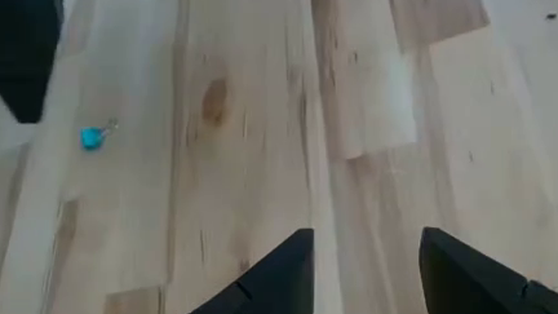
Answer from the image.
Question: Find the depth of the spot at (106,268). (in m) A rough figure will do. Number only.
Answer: 0.24

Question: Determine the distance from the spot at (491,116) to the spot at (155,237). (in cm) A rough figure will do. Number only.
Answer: 18

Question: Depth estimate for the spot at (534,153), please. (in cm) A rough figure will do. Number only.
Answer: 15

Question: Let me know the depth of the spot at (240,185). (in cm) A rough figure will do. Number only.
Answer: 22

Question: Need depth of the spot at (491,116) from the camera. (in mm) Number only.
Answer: 169

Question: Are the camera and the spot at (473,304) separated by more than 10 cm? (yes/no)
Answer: no

